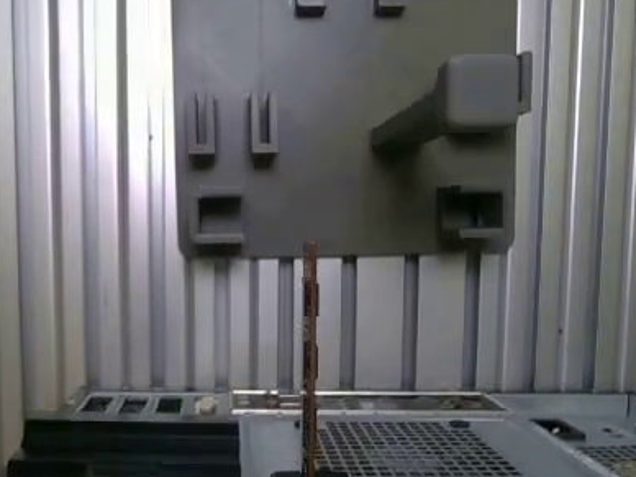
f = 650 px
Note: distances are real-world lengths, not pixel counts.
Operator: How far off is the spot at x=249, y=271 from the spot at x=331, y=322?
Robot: 0.060 m
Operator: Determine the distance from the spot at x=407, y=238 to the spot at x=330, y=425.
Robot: 0.132 m
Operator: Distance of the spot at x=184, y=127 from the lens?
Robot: 0.378 m
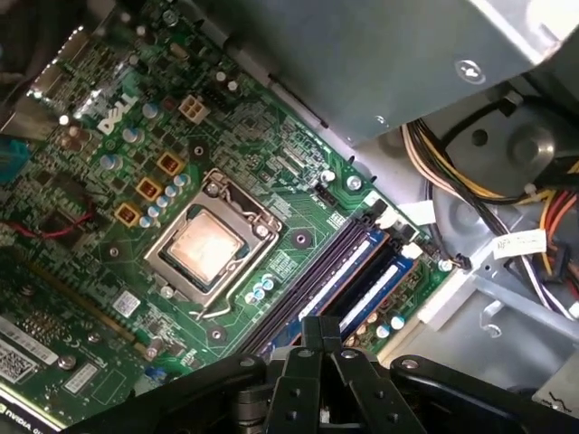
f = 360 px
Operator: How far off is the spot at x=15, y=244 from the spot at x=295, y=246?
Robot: 0.158 m
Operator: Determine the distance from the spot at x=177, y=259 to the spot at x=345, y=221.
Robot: 0.096 m
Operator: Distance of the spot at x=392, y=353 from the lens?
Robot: 0.228 m
